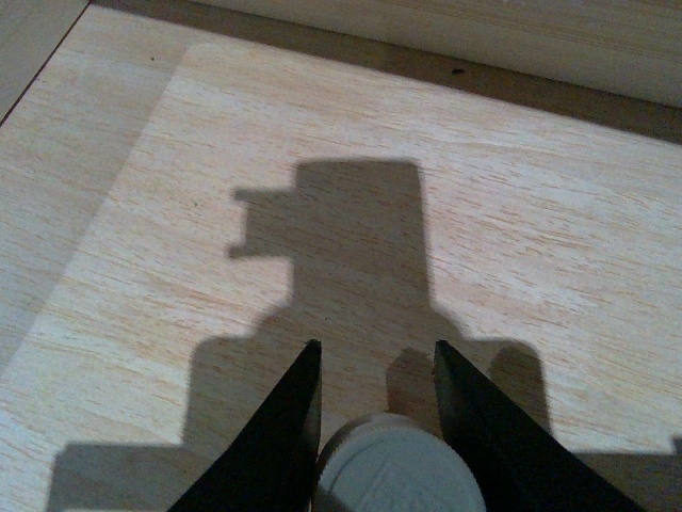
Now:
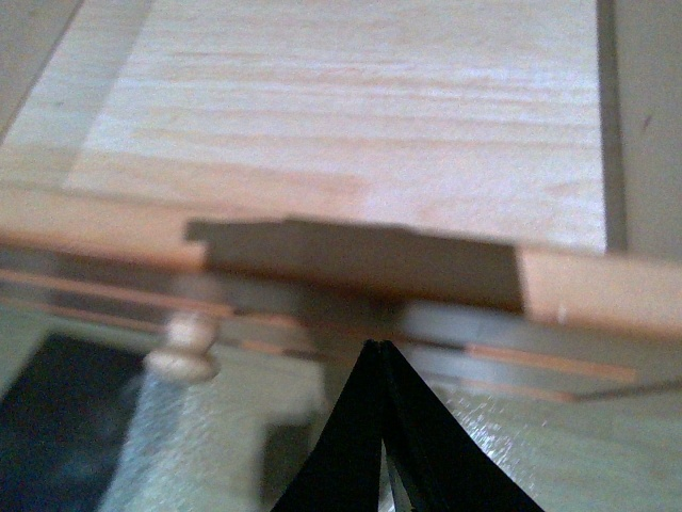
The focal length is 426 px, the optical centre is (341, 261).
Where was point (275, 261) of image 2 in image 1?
moved
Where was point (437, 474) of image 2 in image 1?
on the gripper
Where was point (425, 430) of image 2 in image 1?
on the gripper
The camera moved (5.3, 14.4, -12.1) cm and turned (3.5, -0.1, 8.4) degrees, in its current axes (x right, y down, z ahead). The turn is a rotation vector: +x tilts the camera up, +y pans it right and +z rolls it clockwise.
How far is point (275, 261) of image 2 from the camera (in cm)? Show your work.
Same point in image 1: it moved, so can't triangulate
Depth ≈ 8.0 cm
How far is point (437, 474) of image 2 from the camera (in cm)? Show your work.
Same point in image 1: it moves with the camera, so can't triangulate
Depth ≈ 6.2 cm
